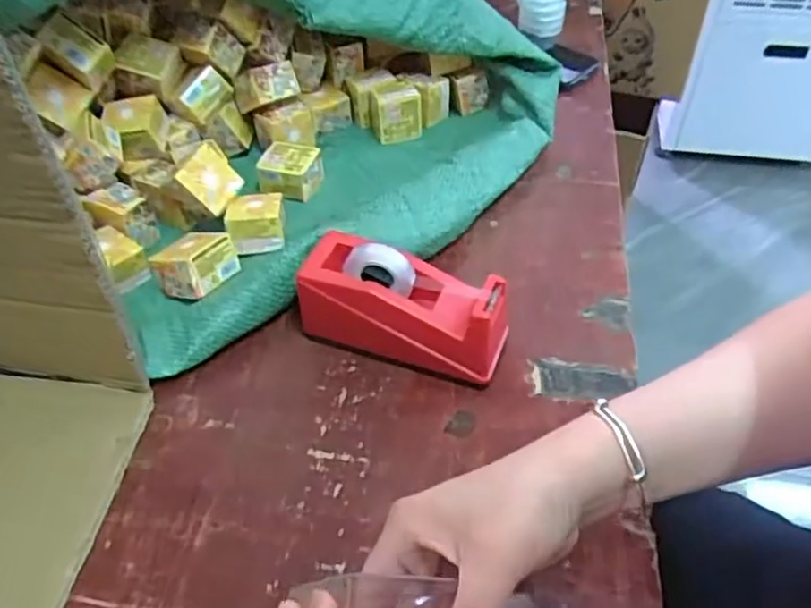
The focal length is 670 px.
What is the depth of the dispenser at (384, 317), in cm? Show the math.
Edge pixels: (296, 275), (508, 335)
Real size ~ 16.2 cm
Size in the image = sqrt((508 - 296)**2 + (335 - 275)**2) = 220 px
Distance = focal length * real size / size in the image = 670 * 16.2 / 220 = 49.3 cm
